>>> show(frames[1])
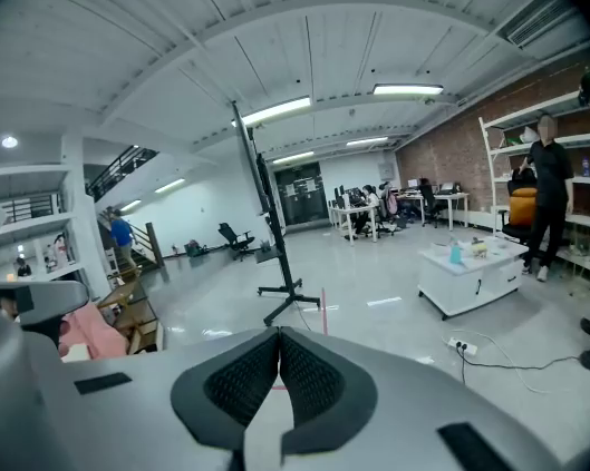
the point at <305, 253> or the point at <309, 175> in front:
the point at <305, 253>
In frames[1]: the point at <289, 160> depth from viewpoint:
5.36 m
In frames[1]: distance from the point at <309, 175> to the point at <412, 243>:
3.73 m
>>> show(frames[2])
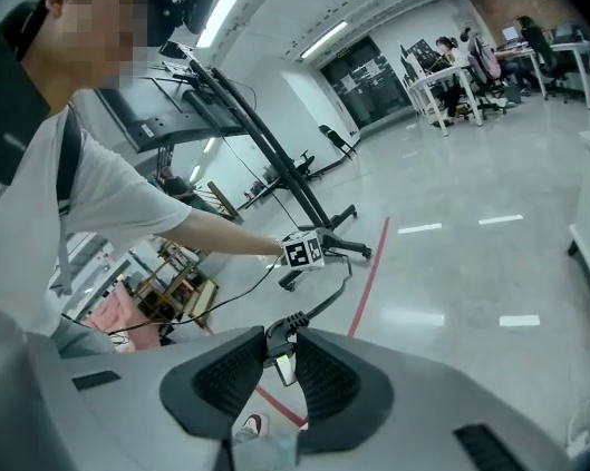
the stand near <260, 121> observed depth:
0.94 m
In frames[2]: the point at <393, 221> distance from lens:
1.07 m
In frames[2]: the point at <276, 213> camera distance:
3.36 m
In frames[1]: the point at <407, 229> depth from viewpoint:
3.93 m
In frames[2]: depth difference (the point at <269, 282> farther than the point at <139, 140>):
0.98 m
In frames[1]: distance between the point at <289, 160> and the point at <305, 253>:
3.36 m
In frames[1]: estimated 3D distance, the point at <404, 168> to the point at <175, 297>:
7.57 m
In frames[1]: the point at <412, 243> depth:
2.92 m
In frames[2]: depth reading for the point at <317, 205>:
1.16 m
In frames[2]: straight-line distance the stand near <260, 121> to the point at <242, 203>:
5.42 m
